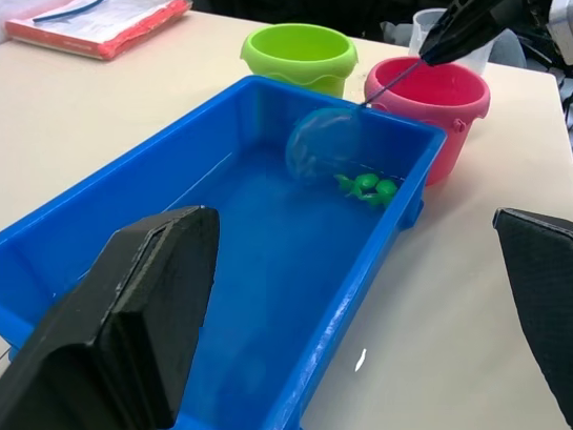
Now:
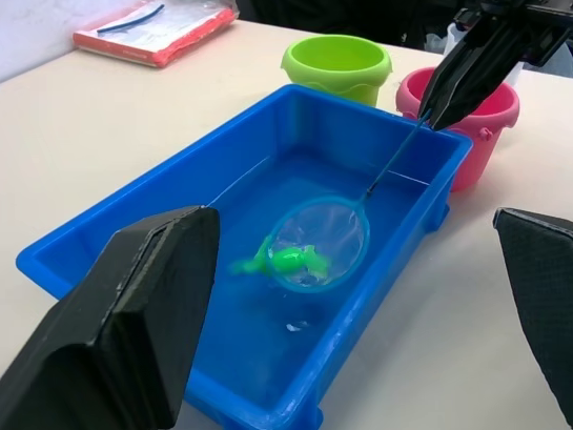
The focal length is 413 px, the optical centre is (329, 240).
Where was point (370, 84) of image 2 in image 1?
[336, 75]
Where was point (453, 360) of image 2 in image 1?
[438, 363]
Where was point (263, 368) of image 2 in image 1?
[235, 386]
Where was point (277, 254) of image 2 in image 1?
moved
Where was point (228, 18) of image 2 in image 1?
[180, 8]
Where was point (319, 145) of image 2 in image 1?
[284, 140]
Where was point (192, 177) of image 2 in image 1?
[147, 177]
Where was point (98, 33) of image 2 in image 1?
[34, 22]
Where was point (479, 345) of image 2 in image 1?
[464, 345]
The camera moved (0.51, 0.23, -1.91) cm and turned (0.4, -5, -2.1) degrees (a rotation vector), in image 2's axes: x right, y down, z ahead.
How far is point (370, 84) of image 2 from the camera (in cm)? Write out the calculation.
Match in image 1: (336, 75)
Lens distortion: small
Without the rotation = (336, 75) rotated by (-0.4, 5, 2.1) degrees = (378, 78)
Shift in x = 378 − 370 = 8 px, too small to triangulate
Depth by eye ≈ 38.0 cm
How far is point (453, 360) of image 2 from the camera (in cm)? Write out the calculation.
Match in image 1: (438, 363)
Lens distortion: small
Without the rotation = (438, 363) rotated by (-0.4, 5, 2.1) degrees = (473, 374)
Shift in x = 473 − 453 = 20 px
Pixels from centre = 473 − 329 = 144 px
Depth = (focal length × move right − pixels from centre × move ahead) ÷ shift = (413 × 0.51 − 144 × (-1.91)) ÷ 20 = (210.63 − (-275.04)) ÷ 20 = 485.67 ÷ 20 = 24.3 cm
